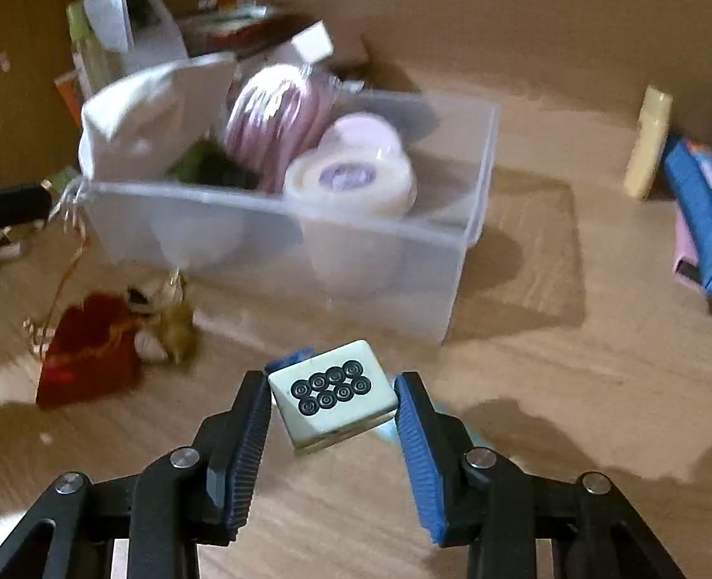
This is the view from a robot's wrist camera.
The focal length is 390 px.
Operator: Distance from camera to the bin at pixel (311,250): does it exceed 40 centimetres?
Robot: No.
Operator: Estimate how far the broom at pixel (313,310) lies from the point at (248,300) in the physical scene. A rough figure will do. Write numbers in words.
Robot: Not in this picture.
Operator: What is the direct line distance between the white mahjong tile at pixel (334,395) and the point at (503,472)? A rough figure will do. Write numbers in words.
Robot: Six centimetres.
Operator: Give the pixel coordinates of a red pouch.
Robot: (94,352)
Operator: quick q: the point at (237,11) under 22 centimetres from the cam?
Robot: No.
